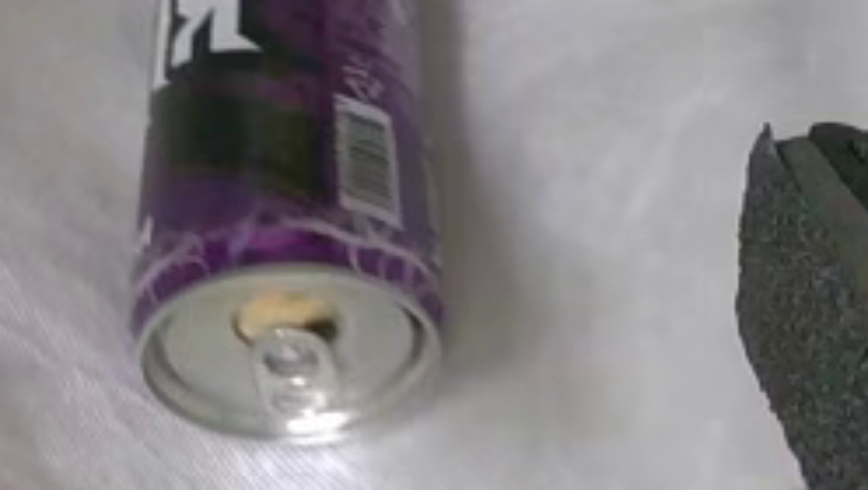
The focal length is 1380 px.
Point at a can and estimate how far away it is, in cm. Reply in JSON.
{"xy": [271, 68], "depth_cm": 27.1}
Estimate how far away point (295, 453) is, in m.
0.27
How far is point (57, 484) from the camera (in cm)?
25.5
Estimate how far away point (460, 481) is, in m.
0.26
